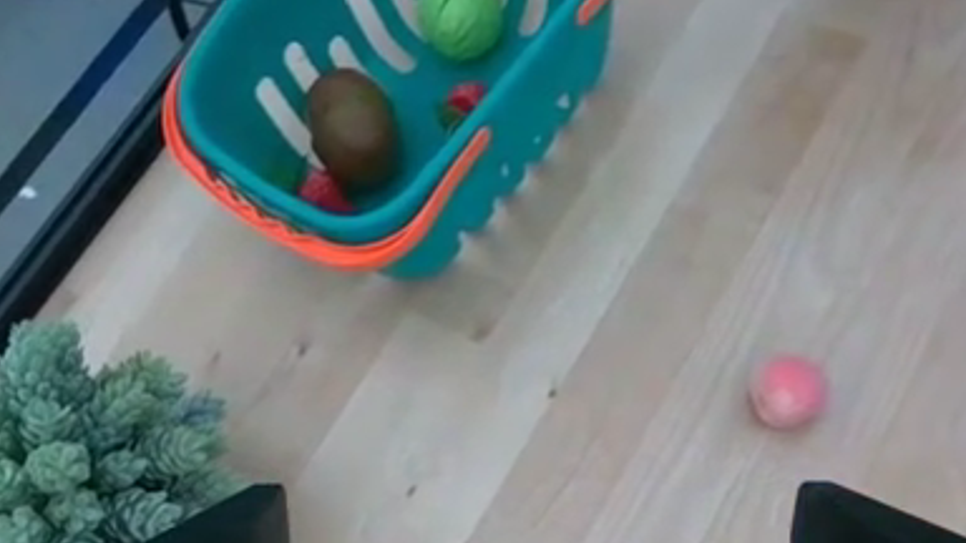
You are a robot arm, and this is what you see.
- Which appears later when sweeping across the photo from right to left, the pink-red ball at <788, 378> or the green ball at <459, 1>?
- the green ball
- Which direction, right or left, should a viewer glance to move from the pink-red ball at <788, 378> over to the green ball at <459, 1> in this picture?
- left
